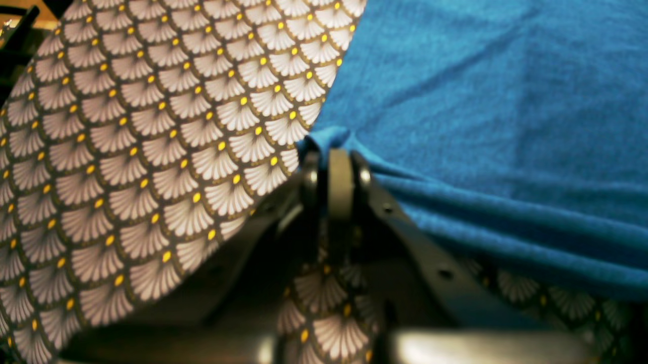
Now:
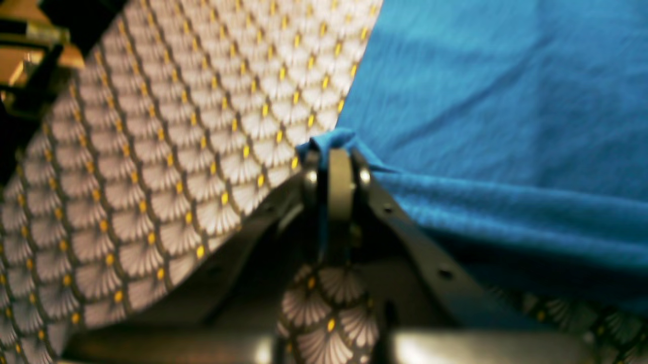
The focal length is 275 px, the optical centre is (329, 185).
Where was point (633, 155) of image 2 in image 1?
[603, 122]
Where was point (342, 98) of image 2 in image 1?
[341, 54]
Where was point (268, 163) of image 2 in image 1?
[266, 113]
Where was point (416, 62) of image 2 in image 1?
[414, 23]
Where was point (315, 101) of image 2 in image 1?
[314, 55]
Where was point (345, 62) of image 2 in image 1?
[344, 17]
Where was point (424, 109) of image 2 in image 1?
[420, 69]
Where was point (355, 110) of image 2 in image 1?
[354, 68]
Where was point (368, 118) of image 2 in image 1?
[366, 74]
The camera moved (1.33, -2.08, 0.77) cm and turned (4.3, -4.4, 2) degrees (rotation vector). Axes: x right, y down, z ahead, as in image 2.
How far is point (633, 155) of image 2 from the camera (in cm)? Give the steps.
Match in image 1: (603, 122)
Lens distortion: too large to triangulate
Depth by eye ≈ 19.5 cm
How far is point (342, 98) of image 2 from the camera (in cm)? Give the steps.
Match in image 1: (341, 54)
Lens distortion: small
With the camera's turn undone = (341, 54) rotated by (-4.3, 4.4, -2) degrees = (357, 77)
Shift in y = 77 − 98 = -21 px
Pixels from centre = 77 − 185 = -108 px
Depth = (focal length × move down − pixels from centre × move ahead) ÷ shift = (275 × (-2.08) − (-108) × 0.77) ÷ (-21) = (-572 − (-83.16)) ÷ (-21) = -488.84 ÷ (-21) = 23.3 cm
